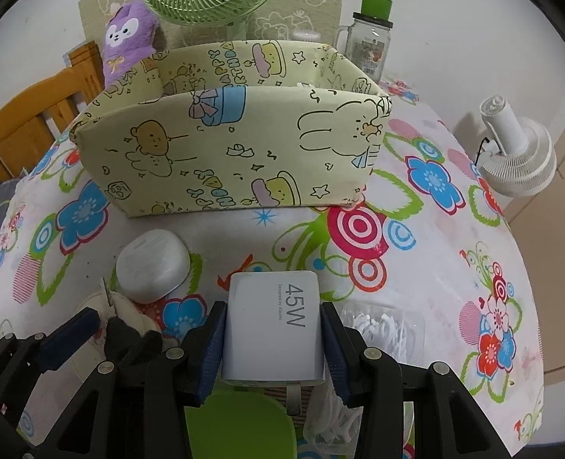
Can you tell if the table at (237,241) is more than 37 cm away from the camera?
No.
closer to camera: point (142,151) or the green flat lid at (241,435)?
Closer: the green flat lid at (241,435)
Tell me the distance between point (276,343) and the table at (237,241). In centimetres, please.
Around 8.9 cm.
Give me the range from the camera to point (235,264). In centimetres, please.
Depth: 15.7 cm.
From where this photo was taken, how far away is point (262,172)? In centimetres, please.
Its depth is about 14.4 cm.
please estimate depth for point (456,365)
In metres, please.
0.118 m.
